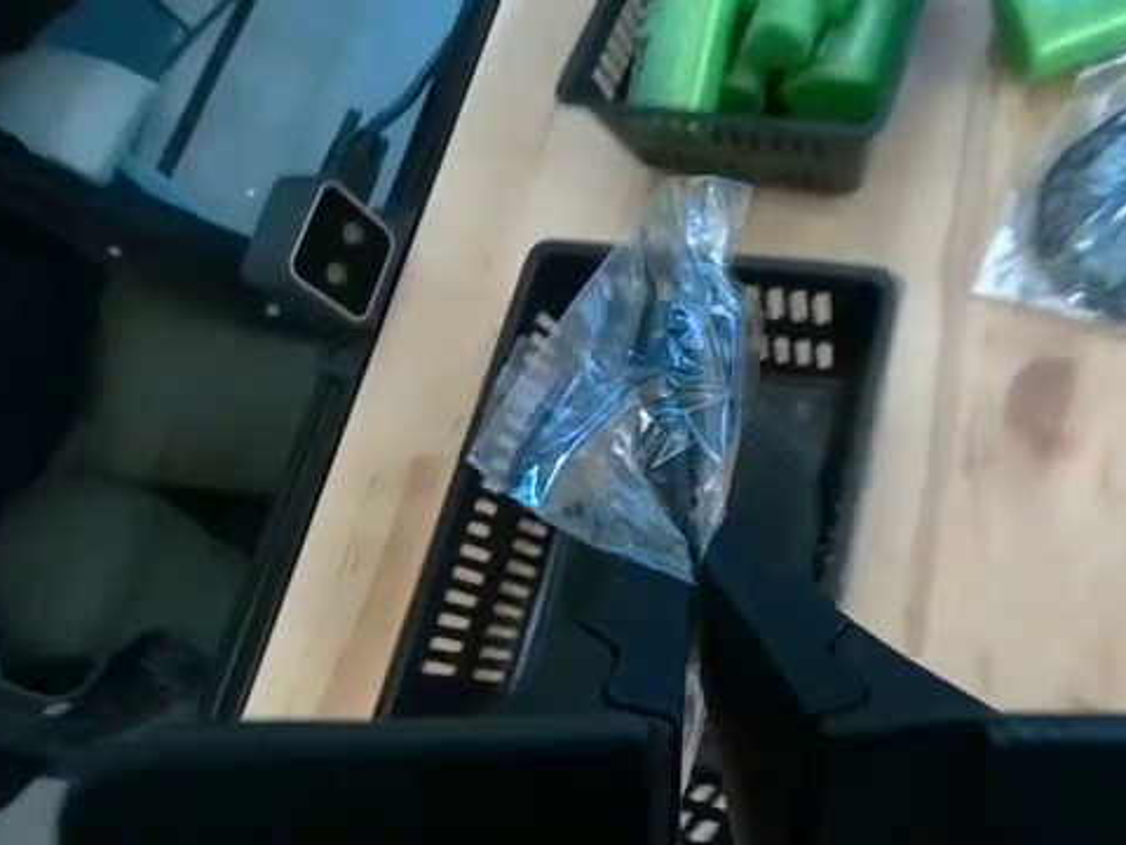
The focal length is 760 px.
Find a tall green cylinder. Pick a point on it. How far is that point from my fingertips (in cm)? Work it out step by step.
Where the fingertips would meet: at (698, 552), depth ≈ 10.9 cm
Tall green cylinder: at (674, 73), depth ≈ 26.6 cm
Forward = object depth - fingertip depth = 26.6 - 10.9 = 15.7 cm
Right of the fingertips ≈ 0.7 cm
Down from the fingertips ≈ -14.1 cm
Straight-line distance = √(forward² + right² + down²) = √(15.7² + 0.7² + (-14.1)²) = 21.1 cm
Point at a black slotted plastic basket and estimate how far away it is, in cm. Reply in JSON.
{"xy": [801, 153], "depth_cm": 25.5}
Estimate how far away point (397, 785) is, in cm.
3.5
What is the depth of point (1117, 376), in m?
0.227
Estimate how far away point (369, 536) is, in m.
0.292
